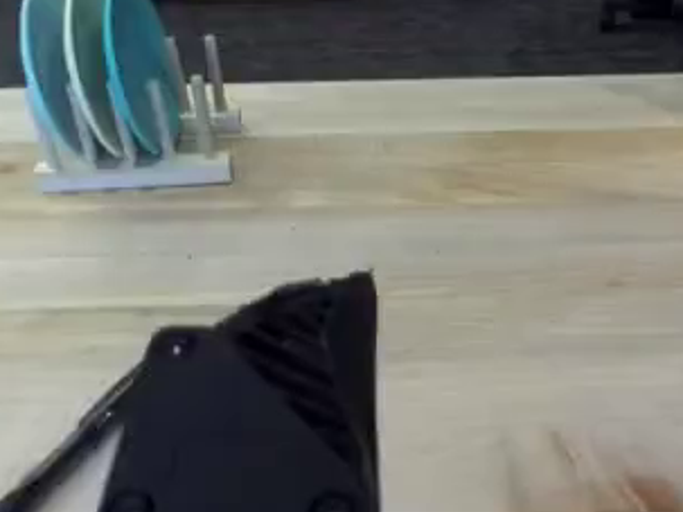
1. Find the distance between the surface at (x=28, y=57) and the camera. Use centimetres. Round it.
About 49 centimetres from the camera.
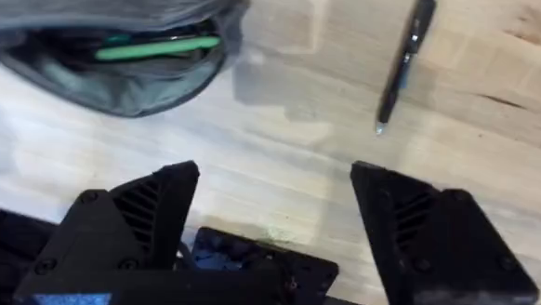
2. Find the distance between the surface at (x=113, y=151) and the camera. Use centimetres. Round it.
About 40 centimetres from the camera.
